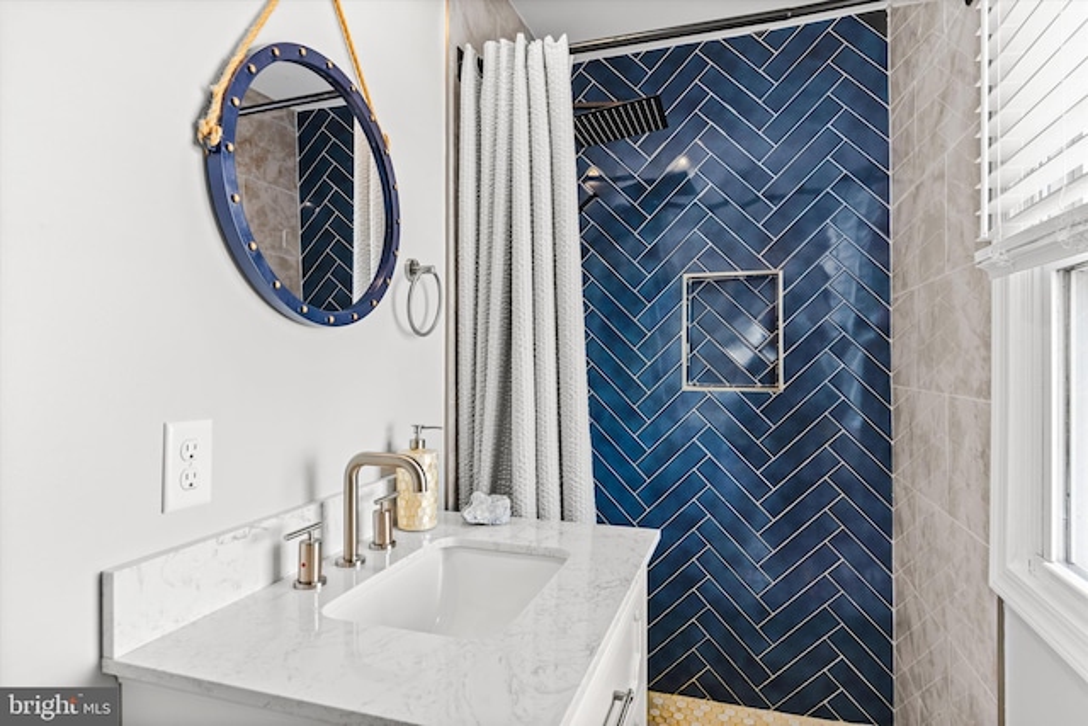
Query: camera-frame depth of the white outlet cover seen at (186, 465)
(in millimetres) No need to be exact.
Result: 1053
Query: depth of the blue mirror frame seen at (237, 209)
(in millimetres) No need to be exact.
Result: 1119
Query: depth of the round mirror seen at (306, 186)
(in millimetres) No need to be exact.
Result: 1277
